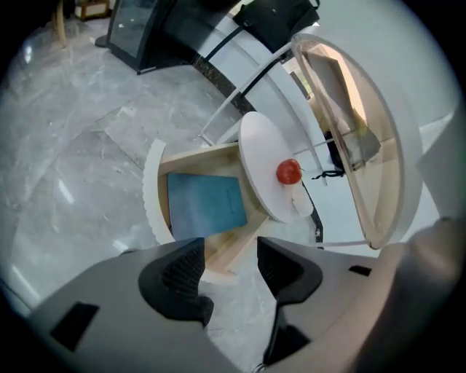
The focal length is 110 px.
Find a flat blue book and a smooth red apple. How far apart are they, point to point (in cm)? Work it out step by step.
Flat blue book: pixel (205, 203), depth ≈ 28.3 cm
Smooth red apple: pixel (289, 173), depth ≈ 30.8 cm
Offset across the image ≈ 25.5 cm
Depth offset = 30.8 - 28.3 = 2.5 cm
Total distance = sqrt(offset across the image^2 + depth offset^2) = sqrt(25.5^2 + 2.5^2) = 25.6 cm
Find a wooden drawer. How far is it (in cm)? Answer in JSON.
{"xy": [196, 155], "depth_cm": 22.7}
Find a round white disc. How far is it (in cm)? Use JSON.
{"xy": [258, 156], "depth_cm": 30.0}
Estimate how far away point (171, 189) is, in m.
0.236
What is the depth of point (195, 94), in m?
0.482
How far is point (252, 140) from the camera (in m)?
0.301
